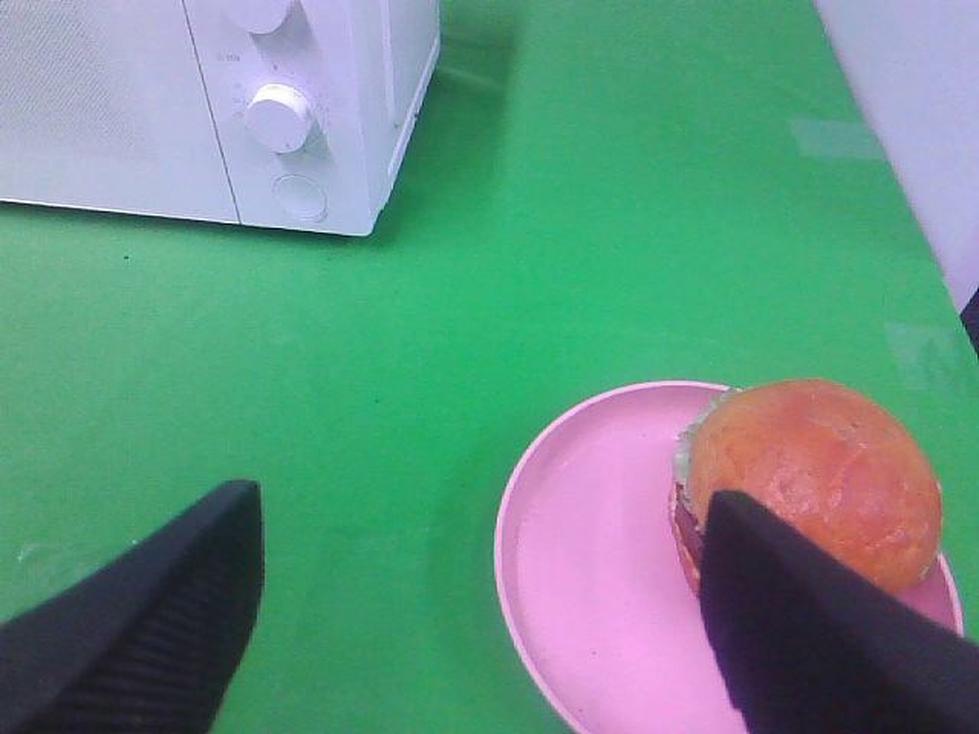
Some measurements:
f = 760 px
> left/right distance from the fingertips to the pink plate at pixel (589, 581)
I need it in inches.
2.1 inches right
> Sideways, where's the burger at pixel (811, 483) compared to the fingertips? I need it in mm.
123 millimetres right
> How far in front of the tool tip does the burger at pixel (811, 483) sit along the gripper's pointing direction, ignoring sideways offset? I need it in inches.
~5.7 inches
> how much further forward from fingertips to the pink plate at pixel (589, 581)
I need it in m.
~0.202 metres
